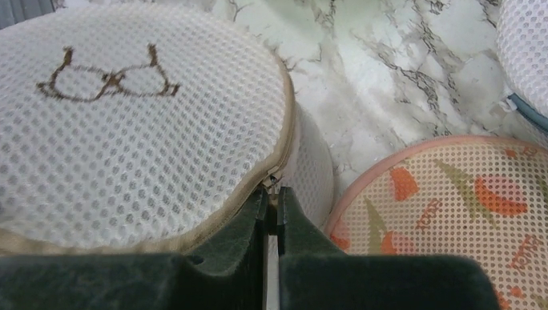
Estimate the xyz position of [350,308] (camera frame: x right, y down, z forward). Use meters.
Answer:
(0.007, 0.014, 0.031)

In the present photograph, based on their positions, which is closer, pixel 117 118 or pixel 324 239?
pixel 324 239

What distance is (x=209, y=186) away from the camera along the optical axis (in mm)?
130

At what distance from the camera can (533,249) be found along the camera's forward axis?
179 millimetres

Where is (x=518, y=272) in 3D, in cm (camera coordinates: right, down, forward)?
(12.9, 6.2, 17.6)

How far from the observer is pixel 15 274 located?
3.4 centimetres

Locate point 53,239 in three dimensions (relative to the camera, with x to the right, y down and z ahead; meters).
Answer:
(-0.069, 0.026, 0.112)

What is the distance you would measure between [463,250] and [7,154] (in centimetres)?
21.9

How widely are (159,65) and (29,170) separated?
6.9 cm

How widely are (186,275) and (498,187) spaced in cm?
21.2

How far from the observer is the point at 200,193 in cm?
12.7

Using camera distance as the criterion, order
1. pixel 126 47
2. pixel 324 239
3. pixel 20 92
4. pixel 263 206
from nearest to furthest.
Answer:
pixel 324 239
pixel 263 206
pixel 20 92
pixel 126 47

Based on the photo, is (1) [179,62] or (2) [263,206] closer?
(2) [263,206]

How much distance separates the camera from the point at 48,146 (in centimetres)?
13.1

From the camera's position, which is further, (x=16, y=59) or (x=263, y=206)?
(x=16, y=59)

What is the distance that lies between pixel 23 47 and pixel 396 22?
259 mm

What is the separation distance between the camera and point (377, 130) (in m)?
0.273

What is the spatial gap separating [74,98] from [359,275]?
0.482ft

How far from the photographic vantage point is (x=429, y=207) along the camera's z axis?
212 millimetres

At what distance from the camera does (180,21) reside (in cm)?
18.1

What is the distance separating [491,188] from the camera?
19.8 cm

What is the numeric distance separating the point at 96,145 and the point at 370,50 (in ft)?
0.763

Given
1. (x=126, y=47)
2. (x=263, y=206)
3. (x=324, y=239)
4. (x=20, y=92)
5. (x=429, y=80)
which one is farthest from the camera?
(x=429, y=80)
